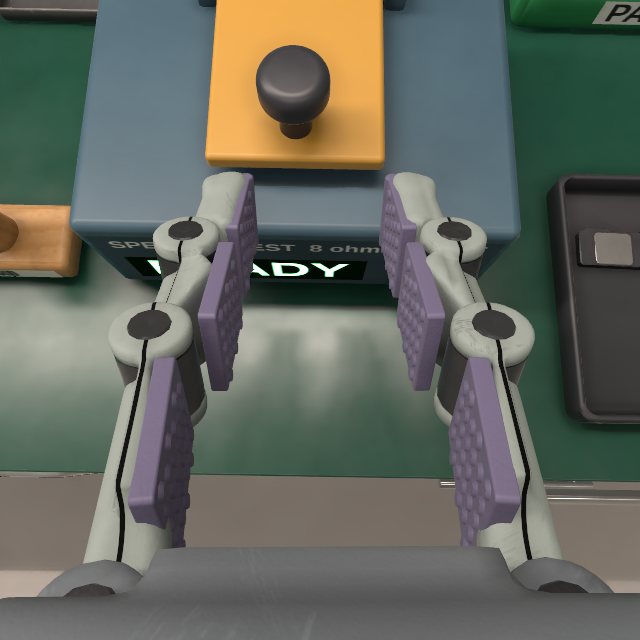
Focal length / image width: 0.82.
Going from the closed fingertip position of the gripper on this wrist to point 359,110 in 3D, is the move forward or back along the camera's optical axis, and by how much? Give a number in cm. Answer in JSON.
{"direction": "forward", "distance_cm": 4.1}

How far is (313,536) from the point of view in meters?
0.929

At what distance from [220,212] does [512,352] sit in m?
0.074

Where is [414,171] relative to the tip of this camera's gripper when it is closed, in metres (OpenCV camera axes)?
(0.034, -0.033, 0.051)

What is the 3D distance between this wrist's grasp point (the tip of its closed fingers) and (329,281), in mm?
97

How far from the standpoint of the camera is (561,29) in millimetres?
276

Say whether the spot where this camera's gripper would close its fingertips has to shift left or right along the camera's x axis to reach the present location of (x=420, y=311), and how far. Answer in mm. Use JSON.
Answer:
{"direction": "right", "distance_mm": 20}

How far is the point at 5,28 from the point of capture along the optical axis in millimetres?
273

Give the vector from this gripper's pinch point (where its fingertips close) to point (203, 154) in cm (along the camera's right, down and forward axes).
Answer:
(-4.2, -4.0, 5.2)

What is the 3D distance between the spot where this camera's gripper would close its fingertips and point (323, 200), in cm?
5.3

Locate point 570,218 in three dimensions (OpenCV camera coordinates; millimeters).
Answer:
(117, -47, 248)

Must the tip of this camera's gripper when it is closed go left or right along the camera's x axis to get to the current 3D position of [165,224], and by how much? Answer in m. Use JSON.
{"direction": "left", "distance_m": 0.036}

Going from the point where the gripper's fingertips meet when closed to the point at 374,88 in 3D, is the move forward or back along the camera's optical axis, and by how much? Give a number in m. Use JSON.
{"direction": "forward", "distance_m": 0.043}

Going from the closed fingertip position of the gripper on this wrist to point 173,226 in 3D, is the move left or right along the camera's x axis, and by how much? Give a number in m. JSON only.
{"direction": "left", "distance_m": 0.033}

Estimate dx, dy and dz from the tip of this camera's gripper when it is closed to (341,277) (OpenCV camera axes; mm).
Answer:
(9, 2, 89)

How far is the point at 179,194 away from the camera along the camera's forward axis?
0.614 feet

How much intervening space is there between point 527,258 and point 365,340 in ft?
0.280

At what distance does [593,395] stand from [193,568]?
0.714 ft

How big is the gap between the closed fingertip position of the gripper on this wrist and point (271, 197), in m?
0.056

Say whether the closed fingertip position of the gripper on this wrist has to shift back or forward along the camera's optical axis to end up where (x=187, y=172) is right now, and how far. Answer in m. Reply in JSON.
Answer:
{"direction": "forward", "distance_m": 0.050}
